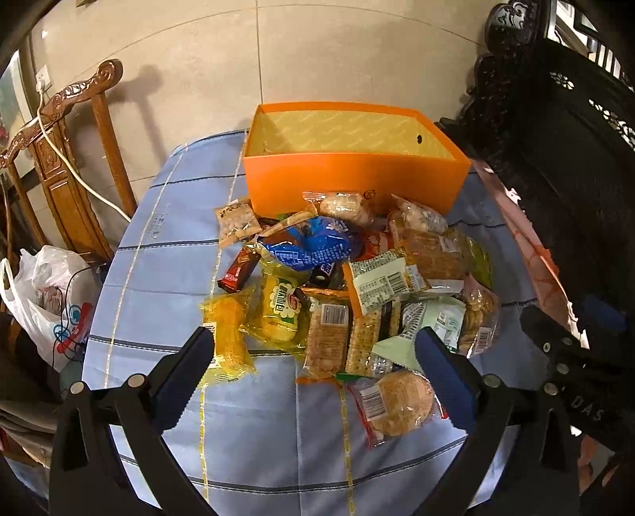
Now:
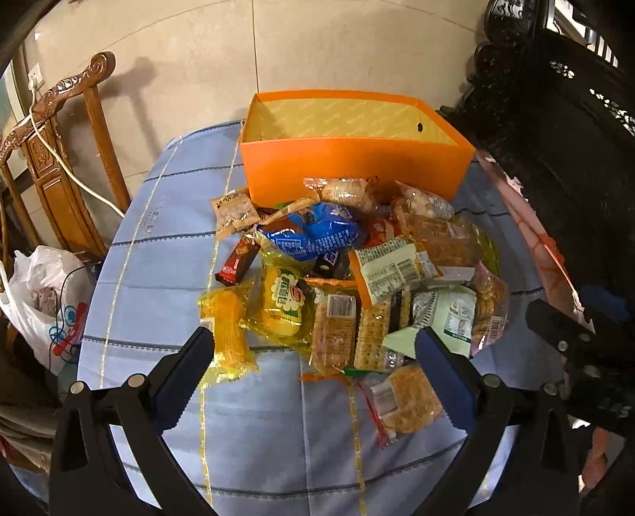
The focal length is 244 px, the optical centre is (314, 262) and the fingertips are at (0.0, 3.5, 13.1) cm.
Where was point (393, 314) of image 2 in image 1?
[383, 323]
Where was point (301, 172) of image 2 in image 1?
[301, 185]
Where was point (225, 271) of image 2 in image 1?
[227, 278]
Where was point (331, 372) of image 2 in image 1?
[324, 376]
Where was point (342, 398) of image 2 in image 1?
[333, 401]
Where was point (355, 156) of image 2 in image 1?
[353, 170]
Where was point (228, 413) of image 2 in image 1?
[227, 412]
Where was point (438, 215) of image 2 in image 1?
[431, 228]
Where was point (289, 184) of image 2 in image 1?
[289, 196]
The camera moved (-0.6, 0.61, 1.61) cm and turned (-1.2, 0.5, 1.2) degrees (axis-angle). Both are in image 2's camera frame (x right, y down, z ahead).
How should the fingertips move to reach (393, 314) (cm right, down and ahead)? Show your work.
In image 1: (383, 323)
Lens distortion: too large to triangulate
Depth ≈ 22.0 cm
Right of the camera ≈ 7.5 cm
Down from the camera ≈ 4.9 cm
From the fingertips = (right, down, depth) - fingertips = (7.5, 4.9, 22.0) - (0.0, 3.5, 13.1) = (7.5, 1.4, 8.9) cm
Between the fingers? no
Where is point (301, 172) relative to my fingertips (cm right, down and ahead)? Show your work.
In image 1: (301, 185)
Lens distortion: small
Without the rotation = (301, 185) rotated by (1.2, -0.5, -1.2) degrees = (297, 180)
Shift in y = 180 - 172 = 8 px, too small to triangulate
Depth ≈ 29.5 cm
Right of the camera ≈ -1.7 cm
Down from the camera ≈ -11.4 cm
From the fingertips = (right, down, depth) - fingertips = (-1.7, -11.4, 29.5) - (0.0, 3.5, 13.1) = (-1.7, -14.9, 16.4) cm
Between the fingers? no
